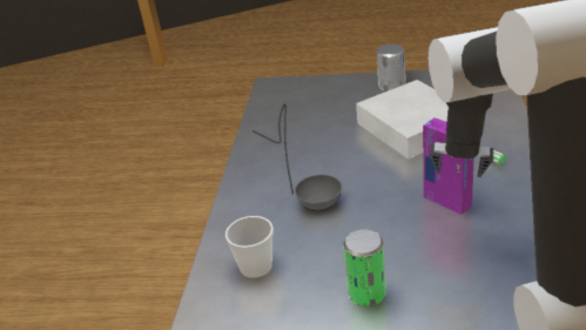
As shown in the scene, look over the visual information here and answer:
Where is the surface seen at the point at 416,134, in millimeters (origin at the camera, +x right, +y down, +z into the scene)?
(275, -68, 1461)

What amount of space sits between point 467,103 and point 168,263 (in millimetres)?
1549

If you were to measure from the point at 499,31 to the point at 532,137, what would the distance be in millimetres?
135

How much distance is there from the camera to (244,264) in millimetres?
1207

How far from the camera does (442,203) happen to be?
4.361ft

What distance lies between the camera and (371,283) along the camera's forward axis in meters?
1.101

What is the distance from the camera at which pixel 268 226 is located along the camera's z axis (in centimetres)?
122.5

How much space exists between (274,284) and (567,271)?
55.3 cm

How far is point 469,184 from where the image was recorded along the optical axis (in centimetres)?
128.1

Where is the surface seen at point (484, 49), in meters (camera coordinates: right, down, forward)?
(0.257, -0.155, 0.871)

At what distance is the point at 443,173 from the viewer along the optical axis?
4.215 ft

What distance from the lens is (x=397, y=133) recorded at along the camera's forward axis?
4.868 ft

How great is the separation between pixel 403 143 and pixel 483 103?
0.467m

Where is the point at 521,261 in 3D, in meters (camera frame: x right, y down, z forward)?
(0.414, 0.174, 1.177)

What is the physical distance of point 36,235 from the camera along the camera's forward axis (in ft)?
8.361

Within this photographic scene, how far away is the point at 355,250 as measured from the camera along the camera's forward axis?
1.074 meters
